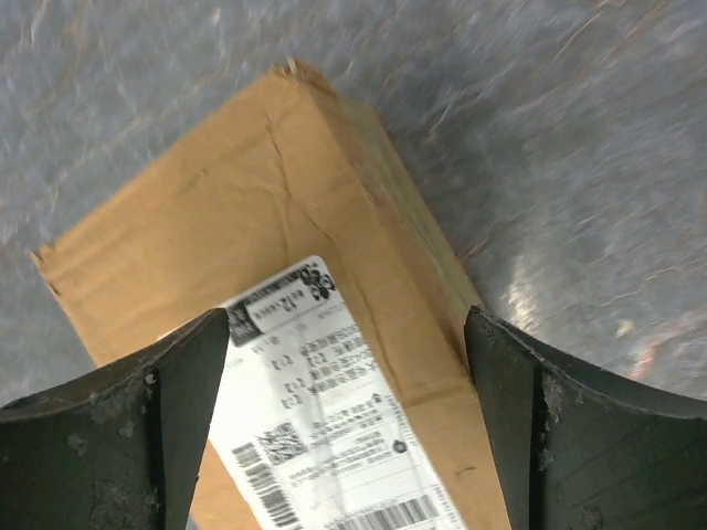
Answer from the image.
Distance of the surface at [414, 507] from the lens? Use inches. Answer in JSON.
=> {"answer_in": 6.1}
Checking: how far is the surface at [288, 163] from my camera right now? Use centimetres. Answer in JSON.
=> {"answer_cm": 14.1}
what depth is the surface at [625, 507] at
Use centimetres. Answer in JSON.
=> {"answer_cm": 6.8}
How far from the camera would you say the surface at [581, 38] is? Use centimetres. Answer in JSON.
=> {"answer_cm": 20.8}
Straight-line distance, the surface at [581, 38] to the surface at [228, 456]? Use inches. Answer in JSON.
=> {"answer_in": 9.8}
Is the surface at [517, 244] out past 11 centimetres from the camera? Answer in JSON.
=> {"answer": true}
